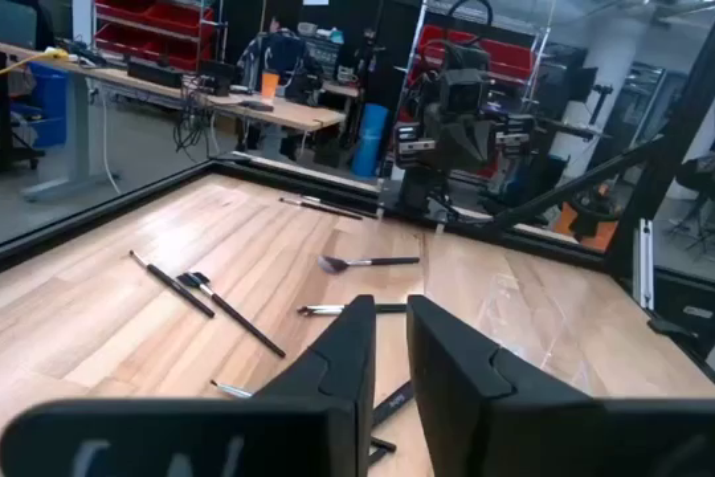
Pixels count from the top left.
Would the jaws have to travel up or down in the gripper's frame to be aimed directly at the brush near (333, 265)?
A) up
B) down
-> B
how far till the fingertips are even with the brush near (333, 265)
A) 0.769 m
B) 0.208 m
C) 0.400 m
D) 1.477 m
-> C
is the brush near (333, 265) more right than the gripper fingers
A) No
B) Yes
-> A
